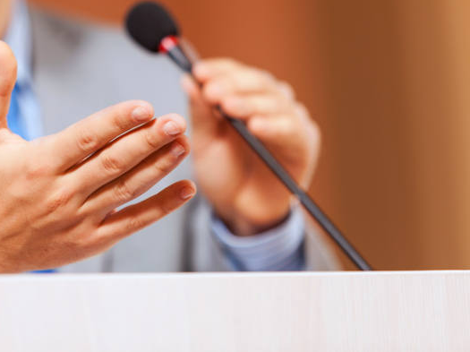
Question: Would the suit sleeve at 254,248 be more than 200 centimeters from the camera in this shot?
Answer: no

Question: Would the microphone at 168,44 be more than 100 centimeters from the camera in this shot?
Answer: no

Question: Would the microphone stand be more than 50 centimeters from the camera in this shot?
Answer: yes

